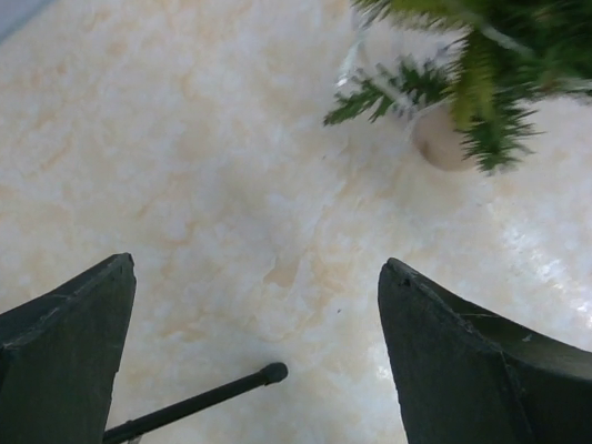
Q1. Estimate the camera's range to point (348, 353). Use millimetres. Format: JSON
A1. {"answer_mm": 472}

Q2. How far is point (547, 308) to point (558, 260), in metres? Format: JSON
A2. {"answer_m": 0.046}

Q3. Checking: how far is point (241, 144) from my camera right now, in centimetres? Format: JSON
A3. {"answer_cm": 52.2}

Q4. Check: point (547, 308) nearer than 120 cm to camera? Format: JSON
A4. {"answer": true}

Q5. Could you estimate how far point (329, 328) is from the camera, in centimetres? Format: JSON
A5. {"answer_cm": 47.8}

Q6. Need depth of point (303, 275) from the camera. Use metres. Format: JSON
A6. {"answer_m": 0.490}

